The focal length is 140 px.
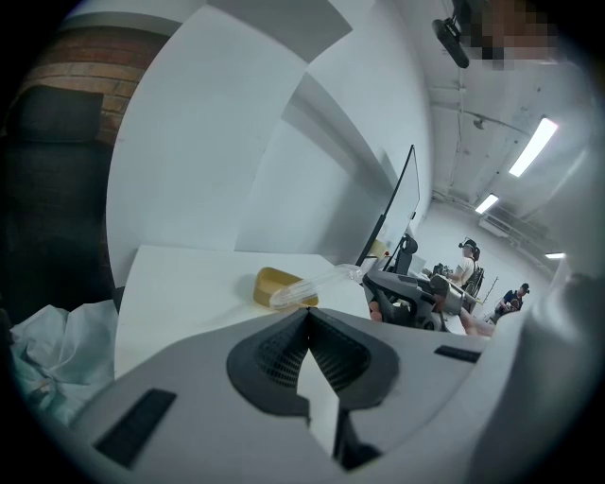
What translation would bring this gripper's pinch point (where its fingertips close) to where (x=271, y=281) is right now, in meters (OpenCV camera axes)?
(-0.103, 0.068, 0.298)

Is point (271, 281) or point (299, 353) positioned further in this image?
point (271, 281)

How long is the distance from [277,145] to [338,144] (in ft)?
1.381

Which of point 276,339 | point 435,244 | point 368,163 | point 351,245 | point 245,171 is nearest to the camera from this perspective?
point 276,339

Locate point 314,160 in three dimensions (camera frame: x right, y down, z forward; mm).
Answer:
(58, -442, 722)

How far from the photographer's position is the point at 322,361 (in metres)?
0.088

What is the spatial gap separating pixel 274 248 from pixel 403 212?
1.226 metres

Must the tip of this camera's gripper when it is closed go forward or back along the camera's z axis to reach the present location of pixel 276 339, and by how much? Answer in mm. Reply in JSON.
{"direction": "back", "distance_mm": 36}

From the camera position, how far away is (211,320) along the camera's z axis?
0.701 ft

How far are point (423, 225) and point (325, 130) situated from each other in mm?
4865

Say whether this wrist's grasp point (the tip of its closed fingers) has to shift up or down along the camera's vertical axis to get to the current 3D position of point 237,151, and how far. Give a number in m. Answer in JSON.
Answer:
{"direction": "up", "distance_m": 0.303}

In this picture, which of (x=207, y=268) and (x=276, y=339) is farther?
(x=207, y=268)

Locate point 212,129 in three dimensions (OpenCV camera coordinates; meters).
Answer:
(-0.235, -0.284, 0.273)

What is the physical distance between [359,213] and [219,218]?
1183mm

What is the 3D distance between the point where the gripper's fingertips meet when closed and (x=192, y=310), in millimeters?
251

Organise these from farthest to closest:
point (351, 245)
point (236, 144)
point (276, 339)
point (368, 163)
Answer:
point (351, 245) → point (368, 163) → point (236, 144) → point (276, 339)

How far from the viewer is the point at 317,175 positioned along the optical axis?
78.4cm

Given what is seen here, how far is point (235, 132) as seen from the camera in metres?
0.312

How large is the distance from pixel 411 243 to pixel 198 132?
1596 mm

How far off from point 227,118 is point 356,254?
5.567 feet

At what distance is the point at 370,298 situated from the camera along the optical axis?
0.654 ft

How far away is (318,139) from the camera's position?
67.1 cm

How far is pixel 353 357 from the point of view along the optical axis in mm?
64

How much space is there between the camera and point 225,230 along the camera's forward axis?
42.3cm

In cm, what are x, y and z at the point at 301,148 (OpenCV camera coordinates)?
(-1.3, -46.1, 64.3)

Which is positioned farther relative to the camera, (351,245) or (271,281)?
(351,245)

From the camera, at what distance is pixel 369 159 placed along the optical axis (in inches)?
34.24
